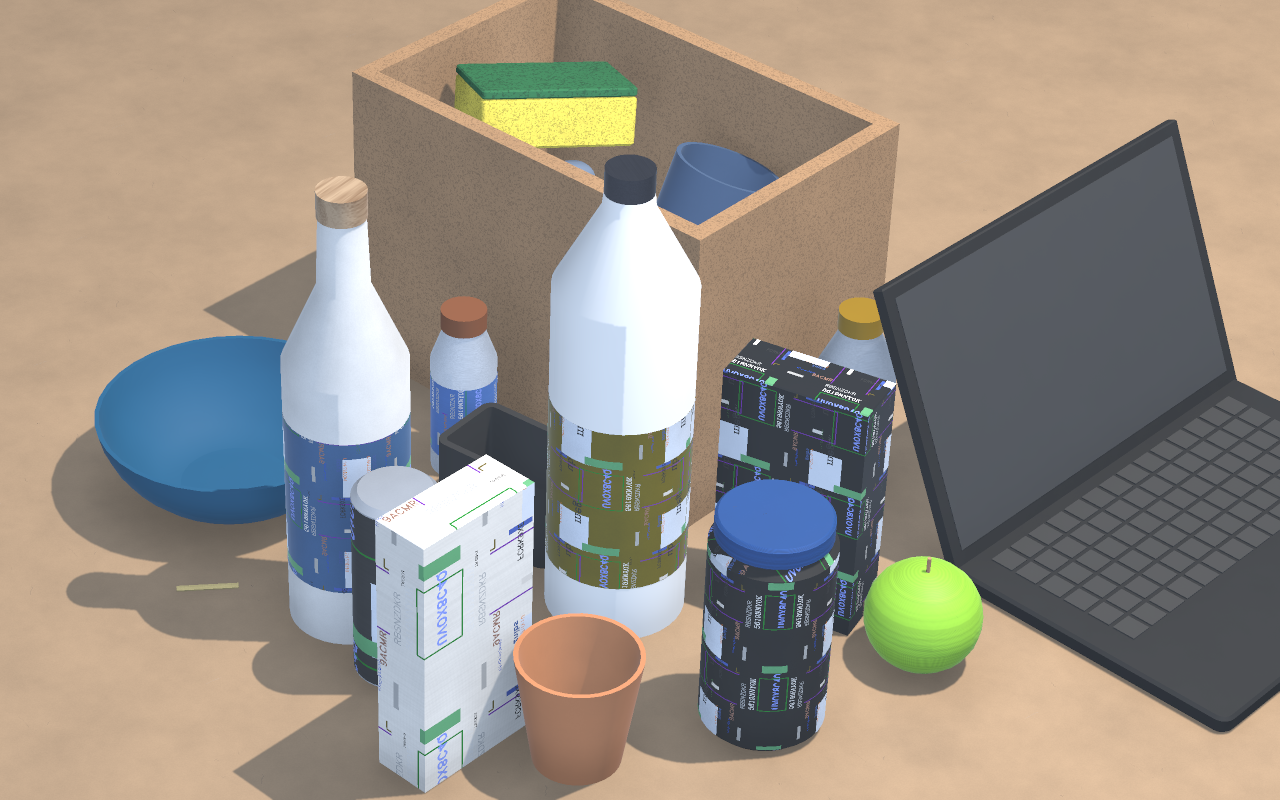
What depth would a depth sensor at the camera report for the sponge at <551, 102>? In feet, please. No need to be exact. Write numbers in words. Seven feet.
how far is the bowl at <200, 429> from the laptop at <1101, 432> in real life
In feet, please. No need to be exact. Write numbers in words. Two feet.
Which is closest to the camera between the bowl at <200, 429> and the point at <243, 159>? The bowl at <200, 429>.
